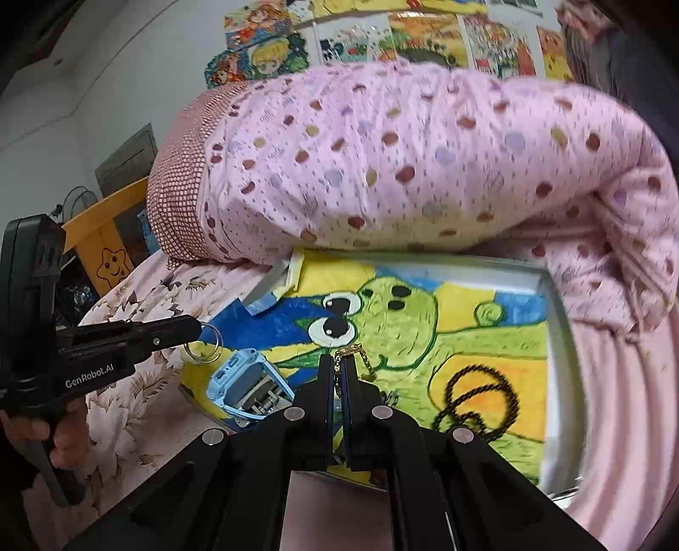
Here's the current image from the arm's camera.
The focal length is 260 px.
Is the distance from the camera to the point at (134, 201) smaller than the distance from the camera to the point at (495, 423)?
no
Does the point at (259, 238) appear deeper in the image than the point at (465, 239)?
yes
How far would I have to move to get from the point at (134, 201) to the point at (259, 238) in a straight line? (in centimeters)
44.7 centimetres
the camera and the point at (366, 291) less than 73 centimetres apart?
yes
